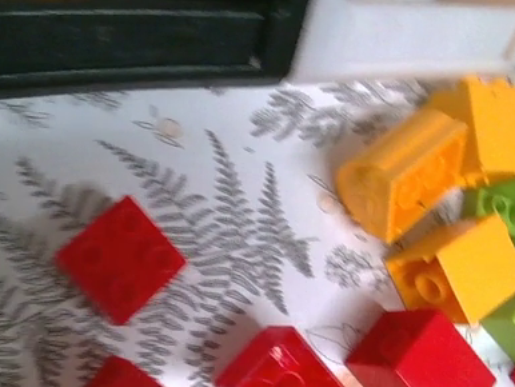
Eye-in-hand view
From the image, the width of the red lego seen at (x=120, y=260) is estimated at 3.1 cm.
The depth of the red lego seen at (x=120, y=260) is 16.8 cm.
